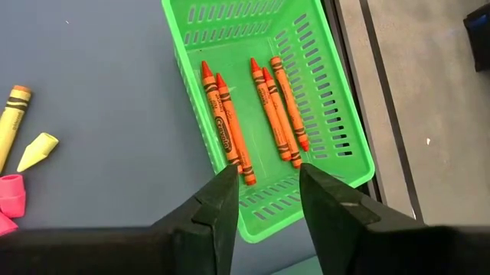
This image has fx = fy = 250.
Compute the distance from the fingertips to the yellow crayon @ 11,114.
154 mm
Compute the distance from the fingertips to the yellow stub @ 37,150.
138 mm
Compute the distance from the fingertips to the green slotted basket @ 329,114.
111 mm
